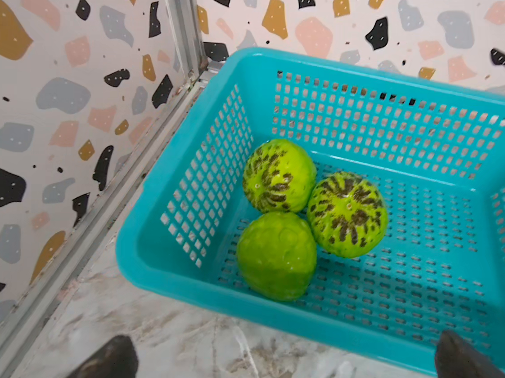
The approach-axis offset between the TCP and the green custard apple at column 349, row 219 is six inches.
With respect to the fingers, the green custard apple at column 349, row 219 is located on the right.
